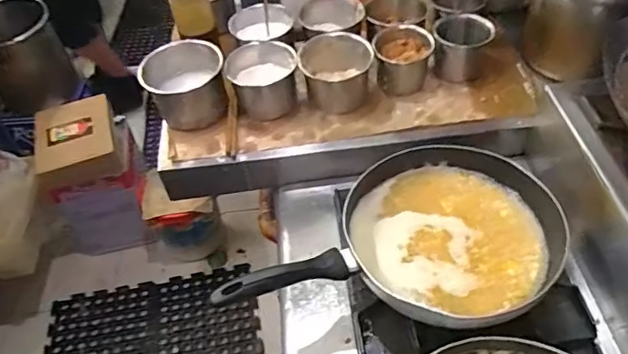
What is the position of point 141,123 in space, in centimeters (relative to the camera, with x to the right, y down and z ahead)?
(-65.1, -20.4, 198.4)

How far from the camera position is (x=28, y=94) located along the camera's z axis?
1.657 meters

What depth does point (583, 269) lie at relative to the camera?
2.503ft

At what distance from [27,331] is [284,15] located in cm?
119.4

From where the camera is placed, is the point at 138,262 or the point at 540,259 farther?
the point at 138,262

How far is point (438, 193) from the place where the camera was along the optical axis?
0.773m

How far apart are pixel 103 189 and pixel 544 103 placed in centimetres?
119.6

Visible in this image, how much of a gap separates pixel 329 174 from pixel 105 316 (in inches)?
39.73

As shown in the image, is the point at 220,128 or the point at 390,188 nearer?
the point at 390,188

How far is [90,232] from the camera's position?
1622mm

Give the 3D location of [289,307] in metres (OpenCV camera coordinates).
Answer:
(-0.035, 0.191, 0.766)

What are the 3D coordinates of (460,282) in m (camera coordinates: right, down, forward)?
(0.191, 0.137, 0.684)

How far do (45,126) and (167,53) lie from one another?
752mm

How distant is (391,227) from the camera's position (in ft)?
2.443

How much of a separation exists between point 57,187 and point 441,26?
1.061 metres

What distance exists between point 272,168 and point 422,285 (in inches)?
12.75

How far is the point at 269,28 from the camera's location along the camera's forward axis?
99.2cm

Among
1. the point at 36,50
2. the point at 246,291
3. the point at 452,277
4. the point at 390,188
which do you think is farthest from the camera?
the point at 36,50

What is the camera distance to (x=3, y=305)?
60.62 inches

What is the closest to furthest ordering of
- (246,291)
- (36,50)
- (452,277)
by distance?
(246,291), (452,277), (36,50)

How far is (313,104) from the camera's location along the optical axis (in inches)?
34.97

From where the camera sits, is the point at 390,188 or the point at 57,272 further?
the point at 57,272

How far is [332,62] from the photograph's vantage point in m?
0.944
